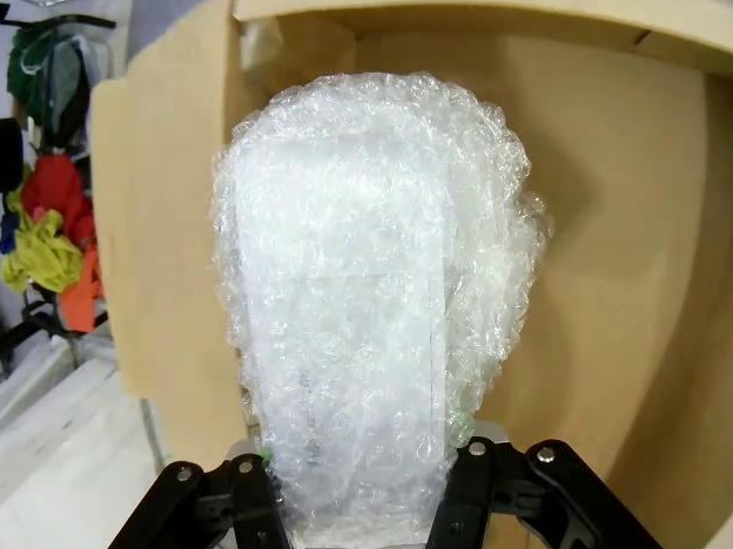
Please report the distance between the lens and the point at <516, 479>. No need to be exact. 9 cm.
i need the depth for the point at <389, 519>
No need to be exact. 10 cm.
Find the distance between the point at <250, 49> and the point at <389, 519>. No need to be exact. 14 cm.
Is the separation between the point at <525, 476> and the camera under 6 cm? No.
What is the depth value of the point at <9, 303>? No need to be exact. 145 cm.
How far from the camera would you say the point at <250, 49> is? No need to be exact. 11 cm.
